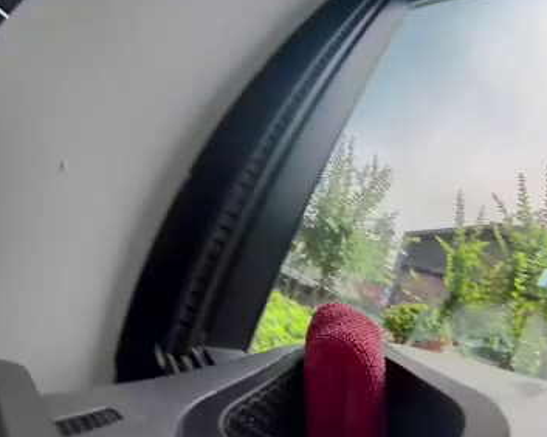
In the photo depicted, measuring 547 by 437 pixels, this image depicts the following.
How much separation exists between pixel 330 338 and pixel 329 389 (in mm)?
18

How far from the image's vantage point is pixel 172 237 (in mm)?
236

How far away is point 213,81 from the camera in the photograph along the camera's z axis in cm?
24.2

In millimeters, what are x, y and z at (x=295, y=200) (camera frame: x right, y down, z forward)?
(24, -20, 268)

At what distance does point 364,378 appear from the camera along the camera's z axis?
0.063m

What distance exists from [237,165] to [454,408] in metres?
0.244

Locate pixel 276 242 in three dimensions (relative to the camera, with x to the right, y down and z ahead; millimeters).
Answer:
(3, 26, 260)

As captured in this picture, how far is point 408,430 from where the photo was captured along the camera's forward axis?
5.3cm

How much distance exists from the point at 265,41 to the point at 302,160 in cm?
16.3

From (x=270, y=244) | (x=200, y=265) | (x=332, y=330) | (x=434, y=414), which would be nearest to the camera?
(x=434, y=414)

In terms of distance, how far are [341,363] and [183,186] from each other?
0.724 feet

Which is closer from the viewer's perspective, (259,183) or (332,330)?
(332,330)

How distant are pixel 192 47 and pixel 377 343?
0.972 ft

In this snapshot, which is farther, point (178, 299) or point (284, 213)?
point (284, 213)

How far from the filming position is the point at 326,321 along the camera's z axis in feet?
0.272

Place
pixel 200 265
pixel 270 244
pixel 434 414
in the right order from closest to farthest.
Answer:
pixel 434 414
pixel 200 265
pixel 270 244

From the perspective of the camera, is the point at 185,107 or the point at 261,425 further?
the point at 185,107

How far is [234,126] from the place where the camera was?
0.258 metres

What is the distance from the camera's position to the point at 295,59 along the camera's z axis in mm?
265

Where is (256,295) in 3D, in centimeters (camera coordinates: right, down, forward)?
(-2.0, 8.1, 25.0)

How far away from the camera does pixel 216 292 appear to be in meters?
0.224

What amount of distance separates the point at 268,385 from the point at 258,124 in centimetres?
23.8

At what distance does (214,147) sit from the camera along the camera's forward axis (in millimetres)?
252
